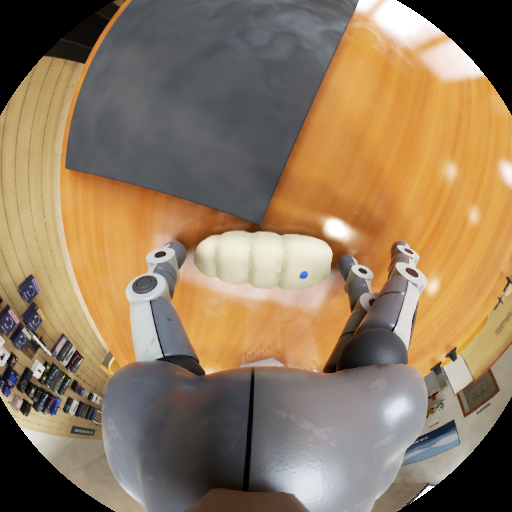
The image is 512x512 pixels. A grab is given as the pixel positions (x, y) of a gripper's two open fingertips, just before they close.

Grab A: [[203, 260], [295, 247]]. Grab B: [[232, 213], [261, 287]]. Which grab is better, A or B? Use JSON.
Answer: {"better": "B", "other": "too_narrow"}

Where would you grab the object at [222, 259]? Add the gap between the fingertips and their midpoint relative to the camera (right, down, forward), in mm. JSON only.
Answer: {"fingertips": [[238, 286], [264, 211]], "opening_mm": 82, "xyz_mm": [-6, -2, 157]}

